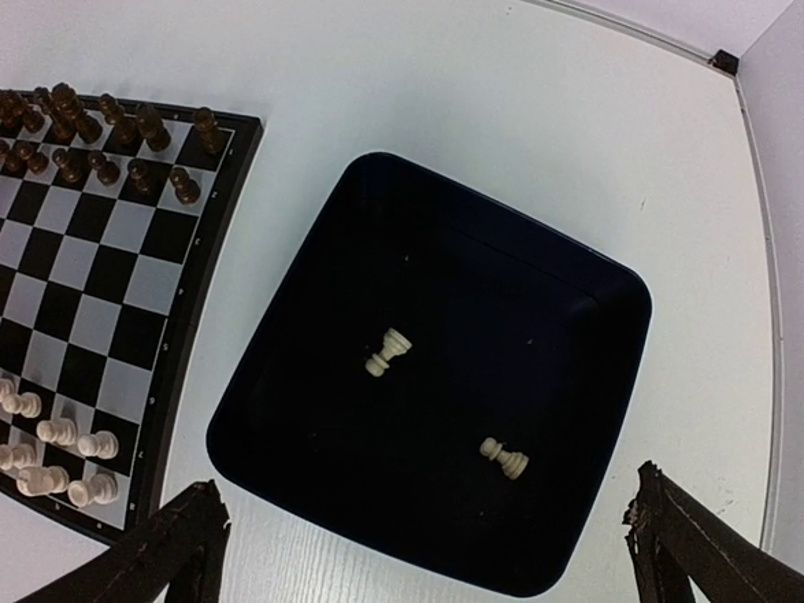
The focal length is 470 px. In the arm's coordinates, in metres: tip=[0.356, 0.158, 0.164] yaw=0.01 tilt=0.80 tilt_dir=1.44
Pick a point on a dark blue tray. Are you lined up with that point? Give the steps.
Dark blue tray: pixel (525, 325)
Going straight down, the gripper lands at: (386, 463)
Error right in the image: about 0.086 m
Error up in the image: about 0.080 m
Image right, in the arm's axes = (cos(yaw), sin(yaw)) = (cos(0.01), sin(0.01)) = (1.000, 0.010)
Image up, in the arm's axes = (-sin(yaw), cos(yaw)) = (-0.010, 1.000)
Move = error right * image right + error up * image up = 0.086 * (1.000, 0.010) + 0.080 * (-0.010, 1.000) = (0.085, 0.081) m
New position = tip + move = (0.356, 0.158) + (0.085, 0.081) = (0.441, 0.239) m
Length of the move = sqrt(0.085^2 + 0.081^2) = 0.117 m
Lined up (within 0.02 m)? 0.117 >= 0.02, so no
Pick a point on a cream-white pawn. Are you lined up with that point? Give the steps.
Cream-white pawn: pixel (512, 462)
Going straight down, the gripper lands at: (386, 463)
Error right in the image: about 0.070 m
Error up in the image: about -0.002 m
Image right, in the arm's axes = (cos(yaw), sin(yaw)) = (cos(0.01), sin(0.01)) = (1.000, 0.010)
Image up, in the arm's axes = (-sin(yaw), cos(yaw)) = (-0.010, 1.000)
Move = error right * image right + error up * image up = 0.070 * (1.000, 0.010) + (-0.002) * (-0.010, 1.000) = (0.070, -0.001) m
New position = tip + move = (0.356, 0.158) + (0.070, -0.001) = (0.426, 0.157) m
Length of the move = sqrt(0.070^2 + (-0.001)^2) = 0.070 m
Lined up (within 0.02 m)? 0.070 >= 0.02, so no
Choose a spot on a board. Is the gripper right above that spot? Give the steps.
Board: pixel (107, 266)
Going straight down, the gripper lands at: (386, 463)
Error right in the image: about -0.175 m
Error up in the image: about 0.106 m
Image right, in the arm's axes = (cos(yaw), sin(yaw)) = (cos(0.01), sin(0.01)) = (1.000, 0.010)
Image up, in the arm's axes = (-sin(yaw), cos(yaw)) = (-0.010, 1.000)
Move = error right * image right + error up * image up = -0.175 * (1.000, 0.010) + 0.106 * (-0.010, 1.000) = (-0.176, 0.104) m
New position = tip + move = (0.356, 0.158) + (-0.176, 0.104) = (0.180, 0.262) m
Length of the move = sqrt((-0.176)^2 + 0.104^2) = 0.204 m
Lined up (within 0.02 m)? 0.204 >= 0.02, so no
